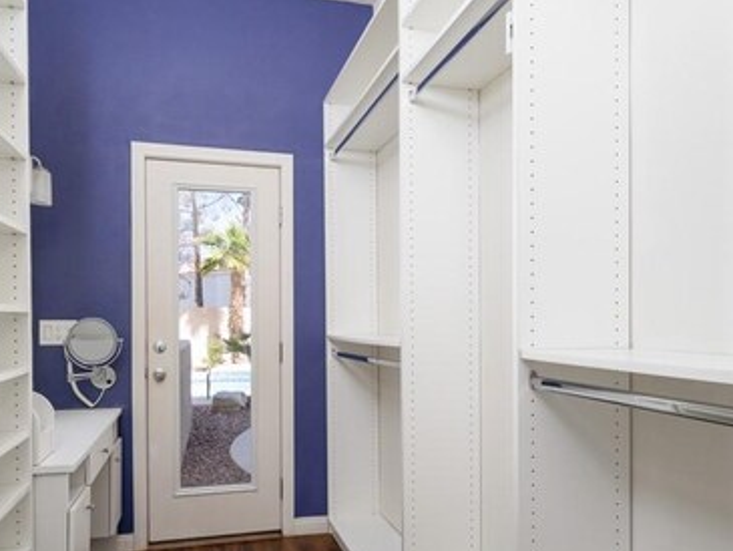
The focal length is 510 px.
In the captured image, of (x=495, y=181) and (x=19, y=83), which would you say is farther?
(x=495, y=181)

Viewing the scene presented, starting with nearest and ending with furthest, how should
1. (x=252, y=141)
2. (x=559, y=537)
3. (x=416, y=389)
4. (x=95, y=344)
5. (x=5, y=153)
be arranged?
1. (x=559, y=537)
2. (x=5, y=153)
3. (x=416, y=389)
4. (x=95, y=344)
5. (x=252, y=141)

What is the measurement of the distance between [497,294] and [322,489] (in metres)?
1.69

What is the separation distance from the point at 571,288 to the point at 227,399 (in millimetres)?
2076

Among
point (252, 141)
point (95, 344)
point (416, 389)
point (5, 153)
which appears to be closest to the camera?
point (5, 153)

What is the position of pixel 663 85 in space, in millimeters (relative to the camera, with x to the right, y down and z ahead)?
(653, -412, 1264)

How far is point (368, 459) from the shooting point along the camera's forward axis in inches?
112

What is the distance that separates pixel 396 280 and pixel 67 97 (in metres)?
1.96

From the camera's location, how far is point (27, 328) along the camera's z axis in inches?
57.0

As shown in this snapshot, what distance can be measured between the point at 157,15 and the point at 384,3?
1.39 m

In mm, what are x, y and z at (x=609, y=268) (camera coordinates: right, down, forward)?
(568, -8, 1284)

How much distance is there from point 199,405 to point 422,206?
1.68 m

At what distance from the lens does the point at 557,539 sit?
119cm

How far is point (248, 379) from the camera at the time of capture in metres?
2.81

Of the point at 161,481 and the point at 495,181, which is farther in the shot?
the point at 161,481

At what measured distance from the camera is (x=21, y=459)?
1.42 meters

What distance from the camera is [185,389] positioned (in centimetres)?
270

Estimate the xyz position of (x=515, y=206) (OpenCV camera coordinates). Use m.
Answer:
(0.33, -0.15, 1.24)

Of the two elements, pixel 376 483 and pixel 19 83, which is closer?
pixel 19 83

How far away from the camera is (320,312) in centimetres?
297

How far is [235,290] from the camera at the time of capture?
2830 millimetres

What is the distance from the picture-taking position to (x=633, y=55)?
1.34 metres

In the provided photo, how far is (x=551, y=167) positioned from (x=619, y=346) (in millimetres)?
453
